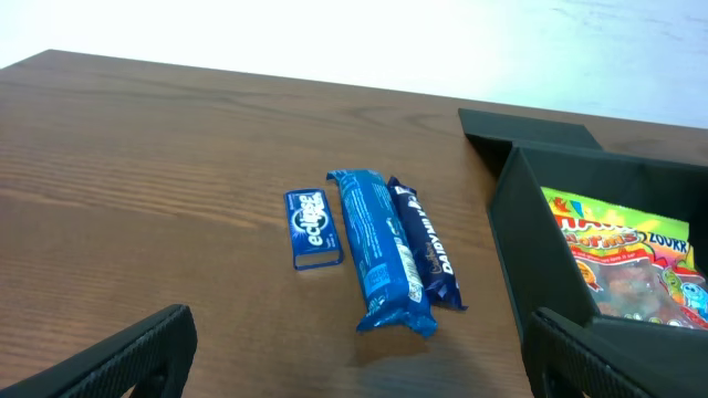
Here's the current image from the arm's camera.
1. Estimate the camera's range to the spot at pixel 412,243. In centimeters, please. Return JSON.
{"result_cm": 30.2}
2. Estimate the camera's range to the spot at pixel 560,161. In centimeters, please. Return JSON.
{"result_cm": 33.2}
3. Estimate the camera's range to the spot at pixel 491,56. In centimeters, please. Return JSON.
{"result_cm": 57.1}
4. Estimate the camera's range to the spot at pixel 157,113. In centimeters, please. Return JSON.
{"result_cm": 46.8}
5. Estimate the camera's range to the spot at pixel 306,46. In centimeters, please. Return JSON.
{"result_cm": 57.8}
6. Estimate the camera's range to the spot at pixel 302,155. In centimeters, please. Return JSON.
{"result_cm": 42.5}
